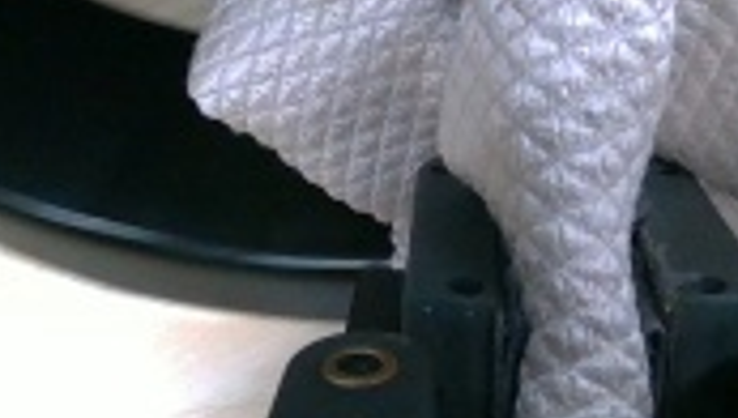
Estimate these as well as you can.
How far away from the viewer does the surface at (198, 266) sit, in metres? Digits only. 0.131
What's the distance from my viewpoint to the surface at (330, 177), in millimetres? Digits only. 106
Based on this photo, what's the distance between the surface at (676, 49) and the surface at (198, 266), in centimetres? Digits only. 7.1
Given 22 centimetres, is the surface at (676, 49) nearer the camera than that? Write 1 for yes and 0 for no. 1
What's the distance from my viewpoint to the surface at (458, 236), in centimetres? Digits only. 8.6
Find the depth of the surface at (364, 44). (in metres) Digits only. 0.100
